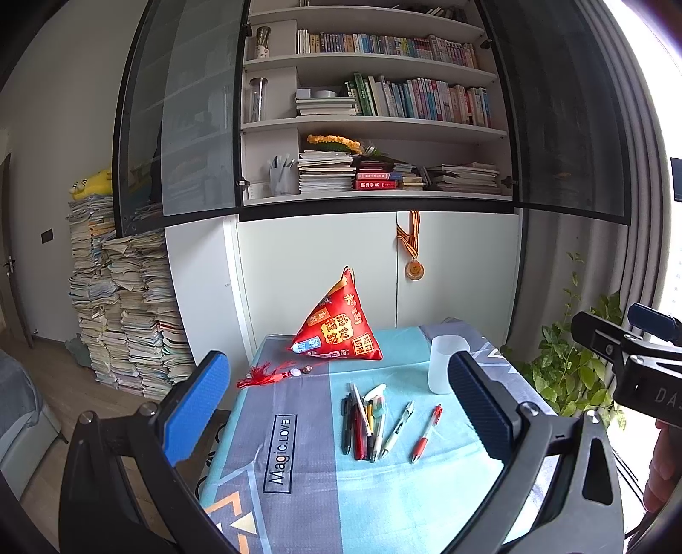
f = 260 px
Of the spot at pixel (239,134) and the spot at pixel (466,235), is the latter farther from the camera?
Yes
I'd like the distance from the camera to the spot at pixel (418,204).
0.826m
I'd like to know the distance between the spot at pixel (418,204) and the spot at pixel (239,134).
0.642m
